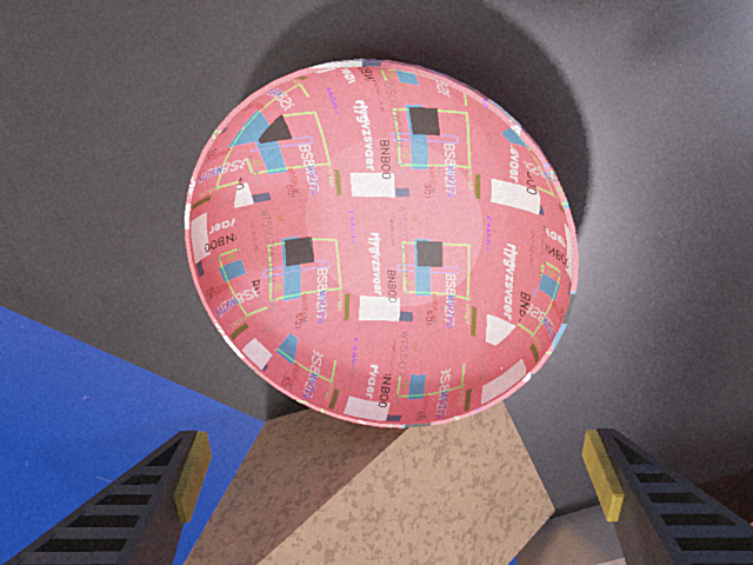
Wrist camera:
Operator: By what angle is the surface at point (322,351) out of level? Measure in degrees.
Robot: 46
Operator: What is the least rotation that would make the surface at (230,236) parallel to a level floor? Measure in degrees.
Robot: 53
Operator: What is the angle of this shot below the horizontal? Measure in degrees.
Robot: 60
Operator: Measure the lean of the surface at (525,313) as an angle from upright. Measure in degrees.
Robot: 41
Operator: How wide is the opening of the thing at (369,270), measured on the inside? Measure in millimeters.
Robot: 150
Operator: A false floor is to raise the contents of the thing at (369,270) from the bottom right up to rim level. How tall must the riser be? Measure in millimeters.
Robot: 42
